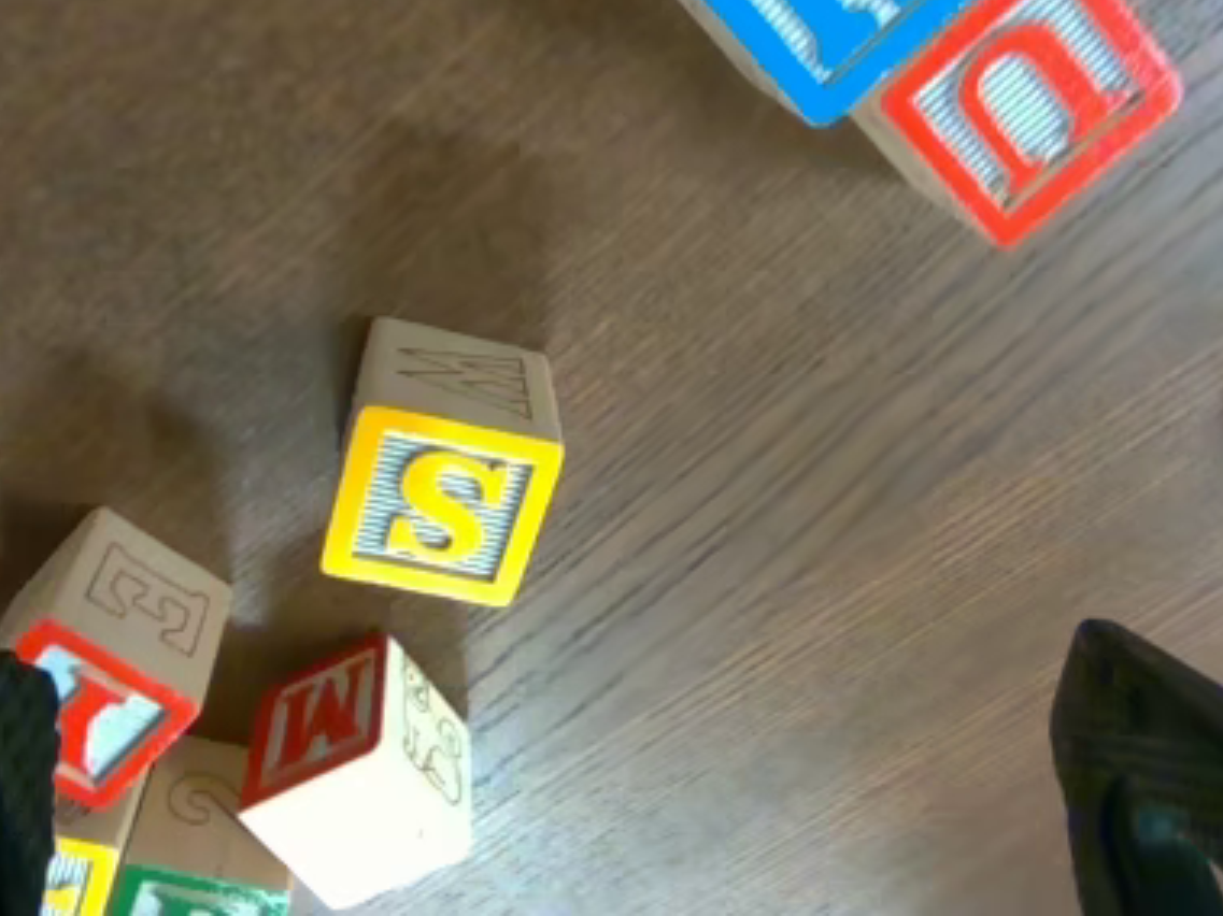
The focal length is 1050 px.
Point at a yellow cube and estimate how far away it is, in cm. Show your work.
Pixel: (450, 469)
Edge pixels: (426, 590), (475, 340)
Apparent size = sqrt((475 - 426)^2 + (590 - 340)^2) = 255 px
Actual size ≈ 4.0 cm
Depth = focal length * actual size / apparent size = 1050 * 4.0 / 255 = 16.5 cm
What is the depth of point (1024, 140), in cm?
13.5
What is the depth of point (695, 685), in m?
0.212
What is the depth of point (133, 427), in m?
0.181
